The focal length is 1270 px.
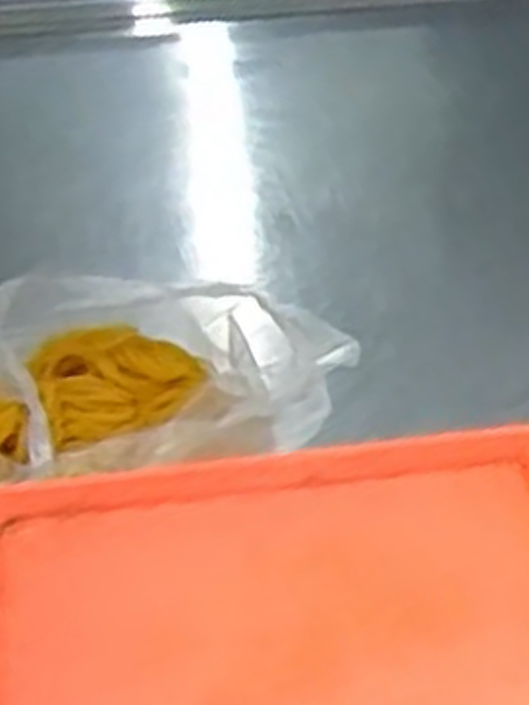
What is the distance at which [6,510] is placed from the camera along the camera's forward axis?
636mm

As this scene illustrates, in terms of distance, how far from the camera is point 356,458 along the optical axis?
2.149 ft

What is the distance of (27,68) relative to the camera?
3.769ft

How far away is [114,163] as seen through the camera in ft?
3.353

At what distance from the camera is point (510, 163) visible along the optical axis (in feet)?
3.465

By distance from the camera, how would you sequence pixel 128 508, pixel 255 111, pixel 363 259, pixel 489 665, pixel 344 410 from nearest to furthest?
pixel 489 665, pixel 128 508, pixel 344 410, pixel 363 259, pixel 255 111

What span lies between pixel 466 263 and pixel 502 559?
1.289ft

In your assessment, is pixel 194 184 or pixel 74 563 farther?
pixel 194 184

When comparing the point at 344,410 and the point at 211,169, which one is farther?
the point at 211,169

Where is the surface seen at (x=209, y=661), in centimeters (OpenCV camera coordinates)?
(-2.5, 14.1, 58.1)

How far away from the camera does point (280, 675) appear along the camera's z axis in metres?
0.571

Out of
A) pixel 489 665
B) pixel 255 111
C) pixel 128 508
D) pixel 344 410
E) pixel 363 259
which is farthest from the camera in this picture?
pixel 255 111

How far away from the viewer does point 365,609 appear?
0.589 meters

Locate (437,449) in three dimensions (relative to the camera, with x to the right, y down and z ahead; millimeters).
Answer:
(90, 50, 659)

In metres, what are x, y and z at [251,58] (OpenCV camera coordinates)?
(-0.011, -0.268, 1.179)

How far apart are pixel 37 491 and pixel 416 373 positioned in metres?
0.322

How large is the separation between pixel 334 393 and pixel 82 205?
26.6 cm

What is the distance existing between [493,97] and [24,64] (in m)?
0.415

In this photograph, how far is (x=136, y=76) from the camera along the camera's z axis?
3.786ft

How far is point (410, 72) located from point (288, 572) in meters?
0.661

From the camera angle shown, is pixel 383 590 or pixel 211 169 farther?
pixel 211 169

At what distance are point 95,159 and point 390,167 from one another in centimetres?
23.8

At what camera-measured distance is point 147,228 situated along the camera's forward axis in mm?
970
